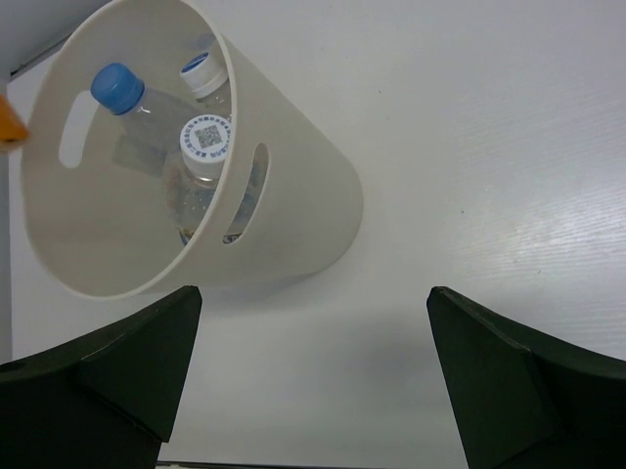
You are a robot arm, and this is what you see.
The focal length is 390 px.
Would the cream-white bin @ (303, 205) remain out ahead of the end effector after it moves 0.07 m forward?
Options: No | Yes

Yes

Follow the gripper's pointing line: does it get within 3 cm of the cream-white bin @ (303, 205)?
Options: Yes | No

No

